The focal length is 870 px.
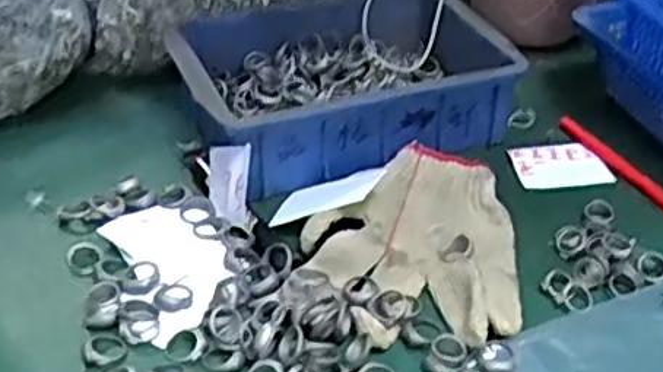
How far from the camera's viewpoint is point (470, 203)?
0.624 metres

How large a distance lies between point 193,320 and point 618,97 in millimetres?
419

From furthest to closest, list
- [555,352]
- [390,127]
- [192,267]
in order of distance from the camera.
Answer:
[390,127]
[192,267]
[555,352]

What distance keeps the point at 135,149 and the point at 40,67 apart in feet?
0.389

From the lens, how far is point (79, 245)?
23.35 inches

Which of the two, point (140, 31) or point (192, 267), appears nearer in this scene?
point (192, 267)

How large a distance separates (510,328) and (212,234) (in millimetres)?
216

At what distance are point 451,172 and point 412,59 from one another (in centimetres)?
18.9

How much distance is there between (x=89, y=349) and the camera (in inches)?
20.08

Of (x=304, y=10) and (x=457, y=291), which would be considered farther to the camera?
(x=304, y=10)

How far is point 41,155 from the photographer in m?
0.701

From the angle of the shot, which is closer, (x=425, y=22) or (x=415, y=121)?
(x=415, y=121)

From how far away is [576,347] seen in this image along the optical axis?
20.06 inches

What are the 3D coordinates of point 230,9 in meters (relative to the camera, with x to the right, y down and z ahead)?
(-0.086, -0.151, 0.761)

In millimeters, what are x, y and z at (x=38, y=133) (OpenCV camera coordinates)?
(-235, -42, 732)

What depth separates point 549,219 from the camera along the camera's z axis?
61.6 centimetres

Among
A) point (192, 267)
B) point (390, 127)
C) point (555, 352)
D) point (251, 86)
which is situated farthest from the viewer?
point (251, 86)

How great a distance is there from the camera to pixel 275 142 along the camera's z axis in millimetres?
616

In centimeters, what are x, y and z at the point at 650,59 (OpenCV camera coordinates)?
(25.0, -10.0, 66.8)

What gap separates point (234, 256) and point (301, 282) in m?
0.062

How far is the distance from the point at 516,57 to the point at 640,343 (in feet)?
0.879

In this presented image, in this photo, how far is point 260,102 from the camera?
71.4cm

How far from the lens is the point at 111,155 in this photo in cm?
69.6
